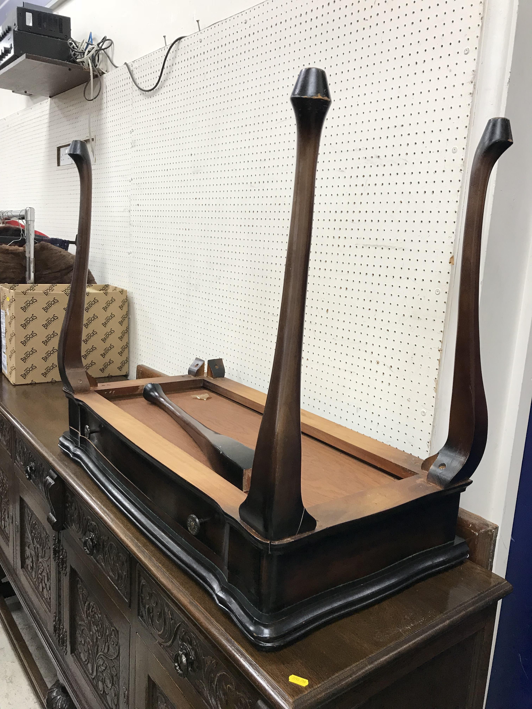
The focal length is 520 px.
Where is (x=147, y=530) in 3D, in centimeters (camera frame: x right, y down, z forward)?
(-21, 31, 93)

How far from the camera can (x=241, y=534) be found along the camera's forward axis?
2.28 ft

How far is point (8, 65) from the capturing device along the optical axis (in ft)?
7.77

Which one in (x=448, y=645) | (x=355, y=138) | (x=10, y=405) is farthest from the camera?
(x=10, y=405)

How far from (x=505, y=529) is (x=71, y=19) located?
2898 mm

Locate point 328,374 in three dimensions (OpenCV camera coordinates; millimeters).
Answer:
(153, 48, 1274)

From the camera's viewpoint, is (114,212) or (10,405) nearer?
(10,405)

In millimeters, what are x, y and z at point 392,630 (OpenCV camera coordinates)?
(175, 383, 721)

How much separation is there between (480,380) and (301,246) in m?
0.42

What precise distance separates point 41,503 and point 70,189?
1.84 metres

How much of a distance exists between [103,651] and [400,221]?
44.3 inches

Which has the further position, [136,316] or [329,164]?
[136,316]

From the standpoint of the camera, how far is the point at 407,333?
1.09 meters

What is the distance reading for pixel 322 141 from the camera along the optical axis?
1.22m

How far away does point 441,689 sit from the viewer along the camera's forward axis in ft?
2.71

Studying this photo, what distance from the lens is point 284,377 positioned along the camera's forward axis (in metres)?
0.61

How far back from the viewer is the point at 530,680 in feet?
3.70

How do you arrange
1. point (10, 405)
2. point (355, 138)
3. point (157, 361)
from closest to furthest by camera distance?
point (355, 138) < point (10, 405) < point (157, 361)

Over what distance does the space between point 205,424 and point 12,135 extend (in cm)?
312

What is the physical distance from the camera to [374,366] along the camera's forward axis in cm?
116

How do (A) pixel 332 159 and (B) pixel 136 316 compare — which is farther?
(B) pixel 136 316

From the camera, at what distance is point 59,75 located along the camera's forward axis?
7.76ft

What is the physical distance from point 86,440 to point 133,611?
1.36ft
